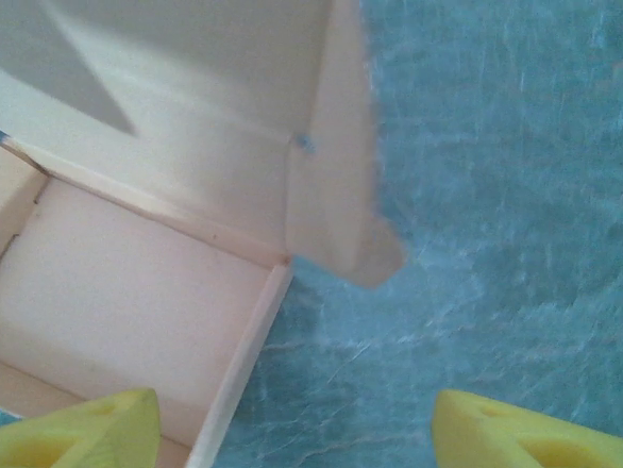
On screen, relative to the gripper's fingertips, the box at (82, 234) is higher.
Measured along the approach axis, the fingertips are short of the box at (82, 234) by 13.8 cm.
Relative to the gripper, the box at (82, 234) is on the left.
